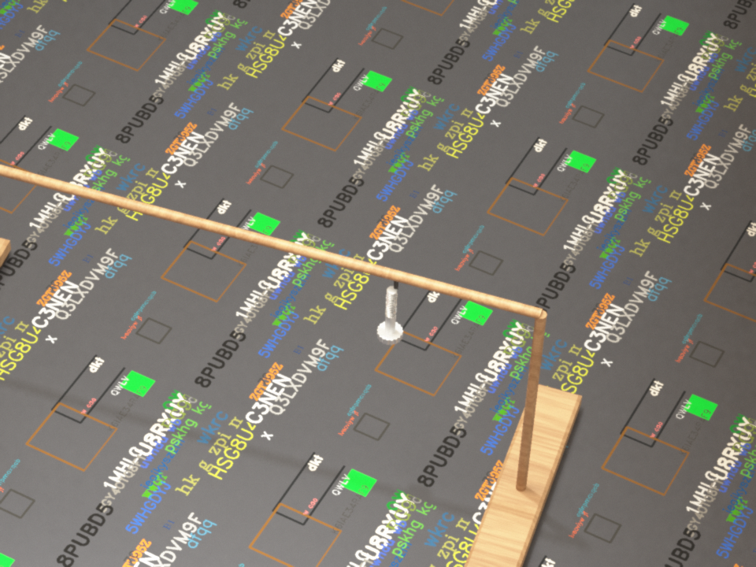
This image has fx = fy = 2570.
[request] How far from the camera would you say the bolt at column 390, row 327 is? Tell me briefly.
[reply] 4.6ft.
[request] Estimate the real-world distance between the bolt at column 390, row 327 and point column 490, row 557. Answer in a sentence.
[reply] I get 0.5ft.
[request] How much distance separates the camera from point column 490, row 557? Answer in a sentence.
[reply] I'd say 4.8ft.
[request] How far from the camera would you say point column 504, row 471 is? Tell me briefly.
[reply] Roughly 4.9ft.
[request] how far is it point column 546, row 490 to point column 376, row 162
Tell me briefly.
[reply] Approximately 1.0ft.
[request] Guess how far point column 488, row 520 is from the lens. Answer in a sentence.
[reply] I'd say 4.8ft.
